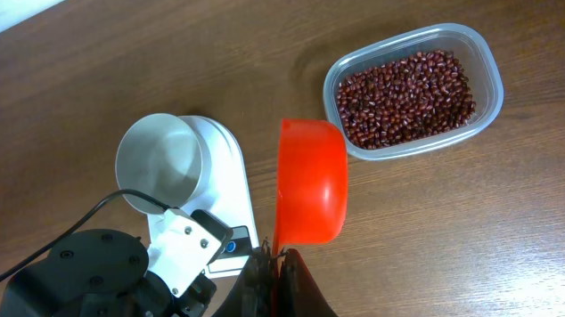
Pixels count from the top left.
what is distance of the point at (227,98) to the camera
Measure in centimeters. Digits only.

41.8

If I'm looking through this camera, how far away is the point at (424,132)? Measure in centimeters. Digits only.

31.0

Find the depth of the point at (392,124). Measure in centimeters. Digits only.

31.2

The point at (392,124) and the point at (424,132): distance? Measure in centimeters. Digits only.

3.5

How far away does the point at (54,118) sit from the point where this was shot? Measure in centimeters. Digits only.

49.8

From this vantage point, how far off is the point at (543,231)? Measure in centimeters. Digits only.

31.0

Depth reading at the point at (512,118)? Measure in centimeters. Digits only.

32.6

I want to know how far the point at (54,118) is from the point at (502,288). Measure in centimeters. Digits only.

69.7

